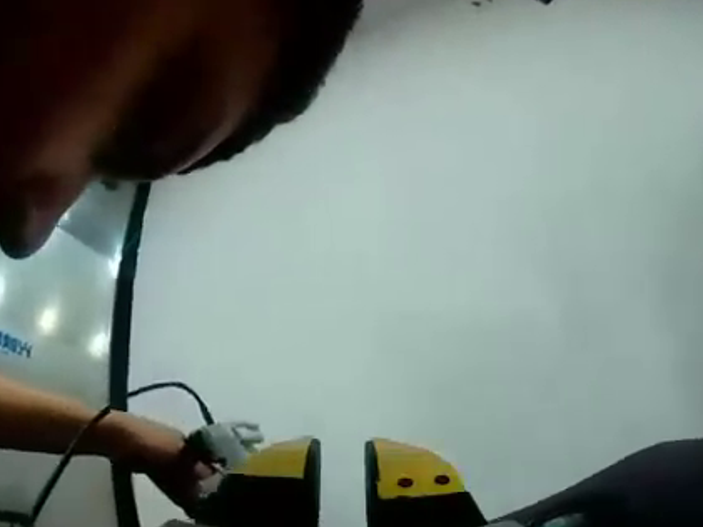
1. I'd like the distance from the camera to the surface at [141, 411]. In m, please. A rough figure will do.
Approx. 0.85 metres.
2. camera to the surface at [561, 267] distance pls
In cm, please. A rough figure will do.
Approx. 60 centimetres.
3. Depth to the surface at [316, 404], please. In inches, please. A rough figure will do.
Approx. 26 inches.
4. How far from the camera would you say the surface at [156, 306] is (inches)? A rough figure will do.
Approx. 39 inches.
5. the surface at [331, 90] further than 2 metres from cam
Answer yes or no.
No.
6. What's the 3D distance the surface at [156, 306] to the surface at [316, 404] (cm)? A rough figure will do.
Approx. 66 centimetres.
